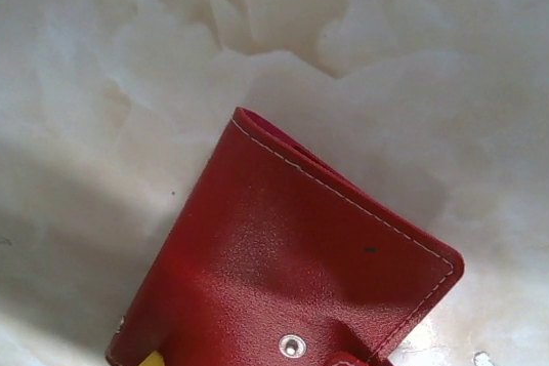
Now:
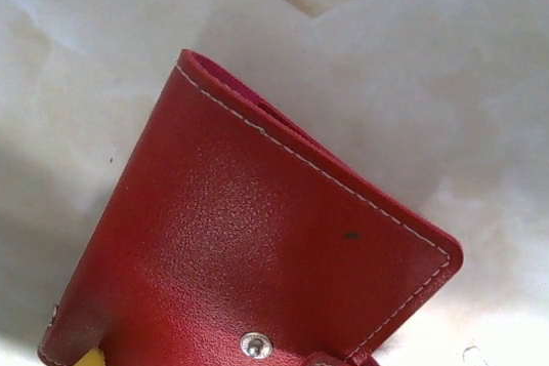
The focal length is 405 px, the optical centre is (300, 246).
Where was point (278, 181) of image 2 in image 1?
[310, 208]
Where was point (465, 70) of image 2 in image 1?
[460, 116]
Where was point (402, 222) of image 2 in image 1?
[412, 238]
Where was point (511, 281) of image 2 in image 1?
[512, 291]
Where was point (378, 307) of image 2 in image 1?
[394, 310]
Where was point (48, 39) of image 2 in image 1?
[130, 101]
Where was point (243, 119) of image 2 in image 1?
[283, 159]
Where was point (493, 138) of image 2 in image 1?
[487, 170]
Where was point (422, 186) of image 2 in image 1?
[430, 210]
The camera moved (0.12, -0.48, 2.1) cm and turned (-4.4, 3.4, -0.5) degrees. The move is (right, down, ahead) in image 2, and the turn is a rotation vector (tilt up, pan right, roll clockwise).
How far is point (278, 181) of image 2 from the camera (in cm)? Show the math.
In image 1: (310, 208)
Lens distortion: small
Without the rotation = (310, 208) rotated by (4.4, -3.4, 0.5) degrees = (286, 176)
Parallax in x = 286 - 278 = 8 px, too small to triangulate
Estimated depth ≈ 8.6 cm
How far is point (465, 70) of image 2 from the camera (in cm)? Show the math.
In image 1: (460, 116)
Lens distortion: small
Without the rotation = (460, 116) rotated by (4.4, -3.4, 0.5) degrees = (438, 85)
Parallax in x = 438 - 465 = -27 px
Pixels from centre = 438 - 300 = 138 px
Depth = (focal length * move right - pixels from centre * move ahead) / parallax = (405 * 0.12 - 138 * 2.1) / (-27) = (48.6 - 289.8) / (-27) = -241.2 / (-27) = 8.9 cm
